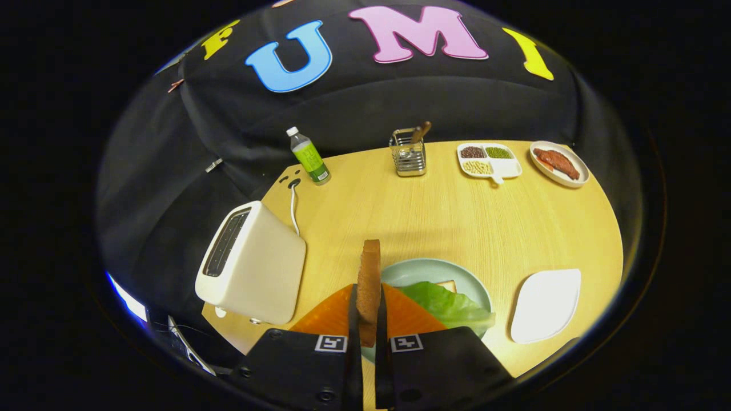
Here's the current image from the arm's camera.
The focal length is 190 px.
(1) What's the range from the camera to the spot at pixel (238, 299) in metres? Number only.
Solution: 0.180
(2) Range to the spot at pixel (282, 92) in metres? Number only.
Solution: 0.472
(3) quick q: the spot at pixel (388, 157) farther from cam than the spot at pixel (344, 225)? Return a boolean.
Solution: true
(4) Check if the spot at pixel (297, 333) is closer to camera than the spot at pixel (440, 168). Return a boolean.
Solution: true
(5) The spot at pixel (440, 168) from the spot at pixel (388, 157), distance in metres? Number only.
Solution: 0.181
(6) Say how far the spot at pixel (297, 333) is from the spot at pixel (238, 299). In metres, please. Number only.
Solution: 0.197
